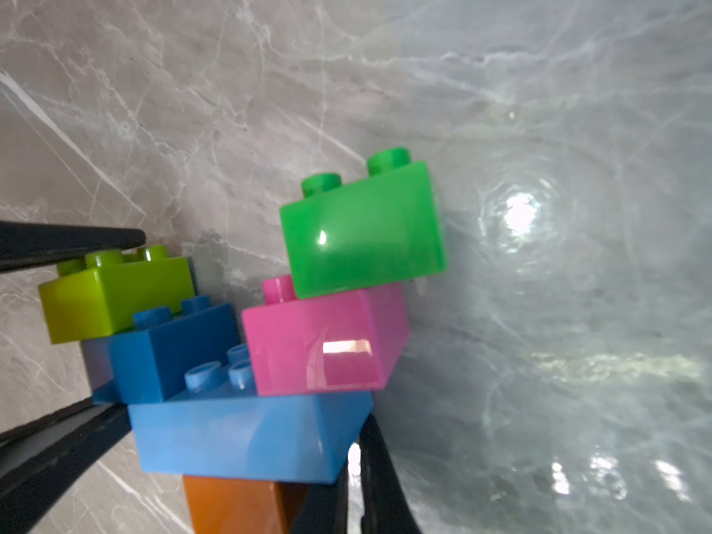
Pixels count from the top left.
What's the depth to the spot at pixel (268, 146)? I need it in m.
0.105 meters.

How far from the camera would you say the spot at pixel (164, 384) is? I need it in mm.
85 millimeters.

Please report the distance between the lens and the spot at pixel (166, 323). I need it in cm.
8.8 centimeters.

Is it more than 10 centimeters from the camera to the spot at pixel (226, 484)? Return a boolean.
False

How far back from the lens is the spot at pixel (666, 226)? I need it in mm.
72 millimeters.

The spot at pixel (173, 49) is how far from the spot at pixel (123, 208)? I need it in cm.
6.5 centimeters.

